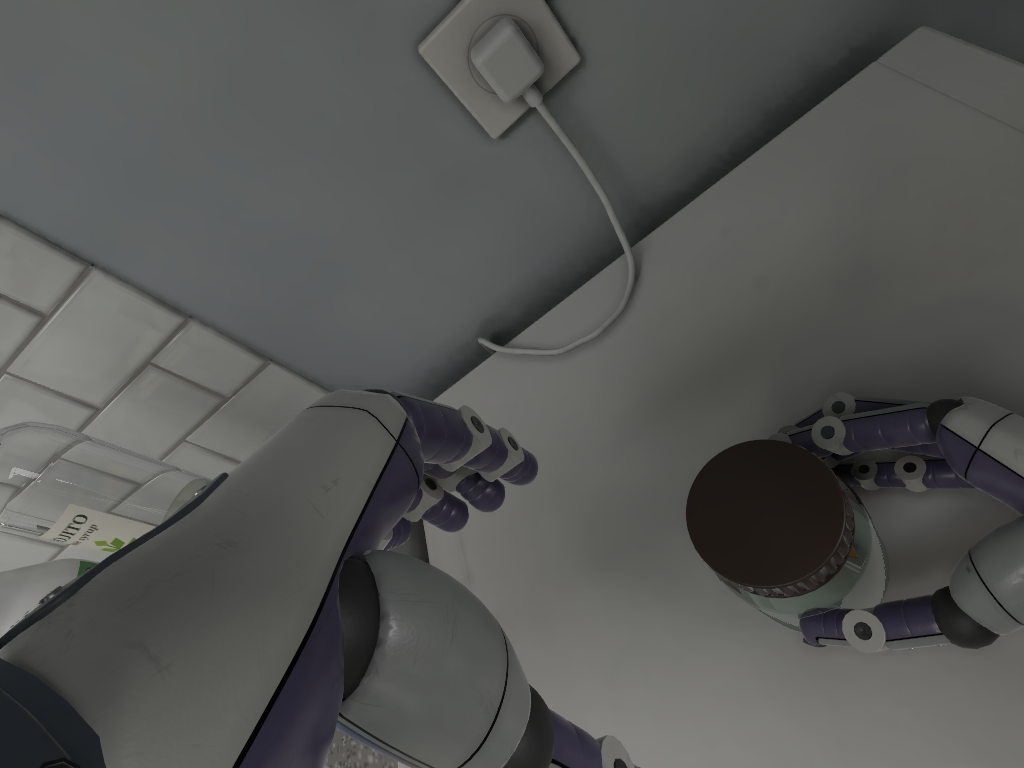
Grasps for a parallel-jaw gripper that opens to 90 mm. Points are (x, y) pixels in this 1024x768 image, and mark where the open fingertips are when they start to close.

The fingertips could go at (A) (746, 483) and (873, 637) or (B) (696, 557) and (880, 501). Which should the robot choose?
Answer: B

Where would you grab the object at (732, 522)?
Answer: [[711, 592], [853, 462]]

